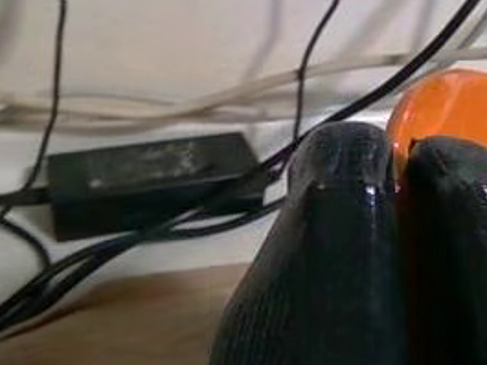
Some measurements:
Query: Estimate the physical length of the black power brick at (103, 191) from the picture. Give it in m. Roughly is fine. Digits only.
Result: 0.12
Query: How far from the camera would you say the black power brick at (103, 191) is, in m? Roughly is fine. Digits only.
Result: 0.44
